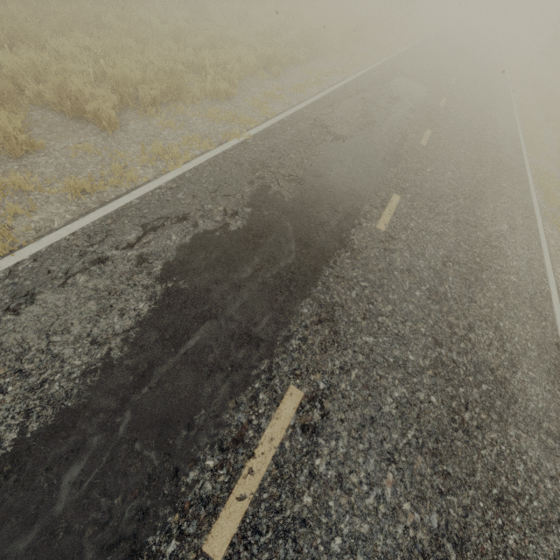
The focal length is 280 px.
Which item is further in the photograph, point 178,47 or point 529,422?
point 178,47

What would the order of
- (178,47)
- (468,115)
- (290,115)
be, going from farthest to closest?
(468,115) → (178,47) → (290,115)

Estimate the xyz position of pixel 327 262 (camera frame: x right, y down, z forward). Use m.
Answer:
(0.75, -0.28, 4.40)

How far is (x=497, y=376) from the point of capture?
3914 mm

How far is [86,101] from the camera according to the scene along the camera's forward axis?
5.48 metres

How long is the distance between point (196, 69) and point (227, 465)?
31.6 ft

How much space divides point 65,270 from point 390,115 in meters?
10.2

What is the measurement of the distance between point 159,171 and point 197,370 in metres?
3.91

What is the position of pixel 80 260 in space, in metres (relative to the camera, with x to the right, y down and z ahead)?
(-2.49, -0.25, 3.50)

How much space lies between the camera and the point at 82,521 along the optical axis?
6.91ft

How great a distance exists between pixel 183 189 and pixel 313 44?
37.2 ft

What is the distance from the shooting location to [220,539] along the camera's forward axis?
2.22 metres

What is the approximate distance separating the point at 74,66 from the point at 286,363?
7.97 meters

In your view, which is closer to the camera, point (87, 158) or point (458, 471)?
point (458, 471)

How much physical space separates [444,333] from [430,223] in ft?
8.87

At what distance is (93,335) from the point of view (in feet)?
9.70

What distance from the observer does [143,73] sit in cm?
674

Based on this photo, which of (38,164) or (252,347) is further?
(38,164)

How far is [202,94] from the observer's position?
290 inches

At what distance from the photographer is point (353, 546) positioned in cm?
240

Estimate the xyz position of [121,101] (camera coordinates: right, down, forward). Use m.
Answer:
(-3.53, -3.97, 6.22)

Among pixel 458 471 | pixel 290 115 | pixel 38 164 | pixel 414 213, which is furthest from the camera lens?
pixel 290 115

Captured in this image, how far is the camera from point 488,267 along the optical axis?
545 cm
